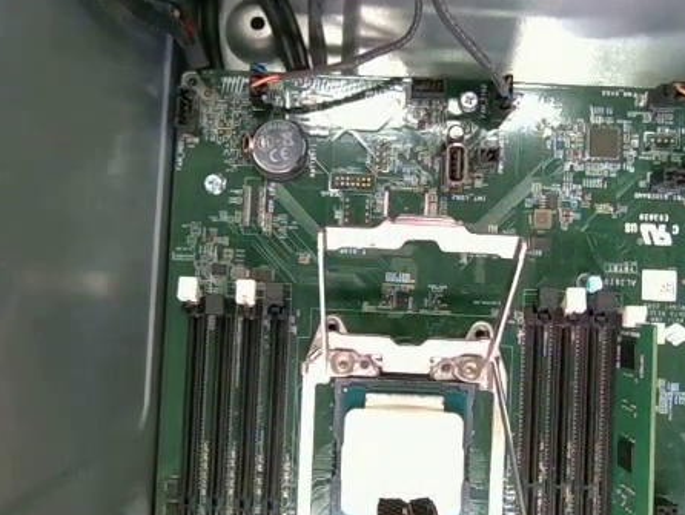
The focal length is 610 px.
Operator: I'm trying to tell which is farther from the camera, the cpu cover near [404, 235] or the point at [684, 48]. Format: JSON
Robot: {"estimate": "point at [684, 48]"}
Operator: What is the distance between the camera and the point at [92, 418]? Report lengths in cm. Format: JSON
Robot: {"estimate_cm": 18.0}
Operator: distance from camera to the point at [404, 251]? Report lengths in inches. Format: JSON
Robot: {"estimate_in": 8.9}
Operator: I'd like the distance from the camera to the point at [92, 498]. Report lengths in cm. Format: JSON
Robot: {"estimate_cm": 18.2}
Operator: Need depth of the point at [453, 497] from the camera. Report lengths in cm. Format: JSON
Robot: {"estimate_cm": 21.2}
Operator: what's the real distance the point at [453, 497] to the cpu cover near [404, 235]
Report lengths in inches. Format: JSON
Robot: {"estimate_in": 3.9}
